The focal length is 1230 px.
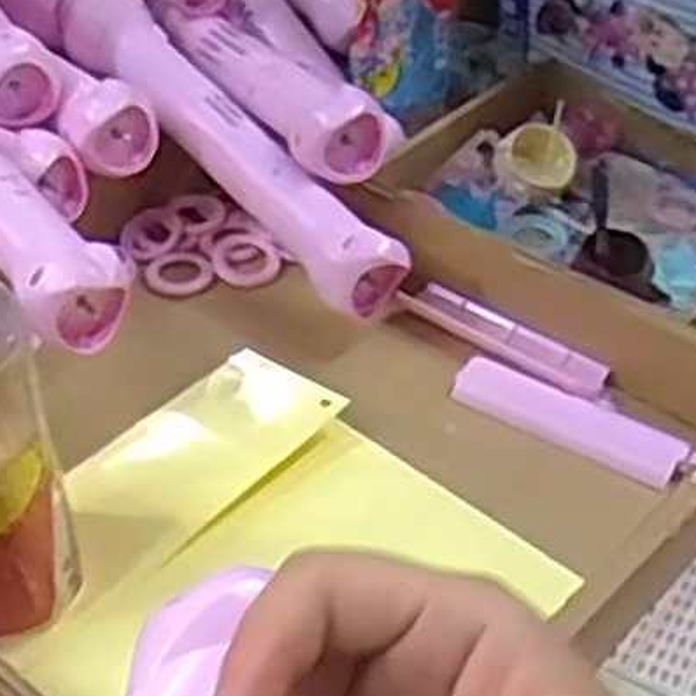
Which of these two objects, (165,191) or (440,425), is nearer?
(440,425)

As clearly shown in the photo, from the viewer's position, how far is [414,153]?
71.2 centimetres

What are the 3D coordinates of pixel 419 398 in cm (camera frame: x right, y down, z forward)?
(3.5, 2.5, 60.5)

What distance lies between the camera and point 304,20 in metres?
0.77

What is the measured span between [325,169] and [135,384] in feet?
0.49

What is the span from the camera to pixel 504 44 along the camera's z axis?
81.6 centimetres

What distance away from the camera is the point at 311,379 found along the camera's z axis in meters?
0.59

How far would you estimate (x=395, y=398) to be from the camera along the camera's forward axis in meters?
0.60

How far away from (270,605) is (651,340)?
1.299 ft

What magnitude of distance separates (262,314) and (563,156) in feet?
0.73

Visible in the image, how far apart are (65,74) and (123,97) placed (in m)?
0.04

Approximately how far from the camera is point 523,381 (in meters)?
0.61

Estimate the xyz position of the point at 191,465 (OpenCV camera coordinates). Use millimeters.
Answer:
(-71, 53, 550)

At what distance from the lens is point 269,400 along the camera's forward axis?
0.58 m

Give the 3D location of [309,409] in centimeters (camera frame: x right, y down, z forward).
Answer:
(-1.8, 2.9, 57.8)

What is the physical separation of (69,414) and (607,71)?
1.313 feet

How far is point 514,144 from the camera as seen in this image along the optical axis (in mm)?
739

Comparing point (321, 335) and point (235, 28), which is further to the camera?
point (235, 28)

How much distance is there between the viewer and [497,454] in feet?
1.92

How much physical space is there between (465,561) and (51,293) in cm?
21.3

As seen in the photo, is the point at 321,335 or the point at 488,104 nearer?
the point at 321,335
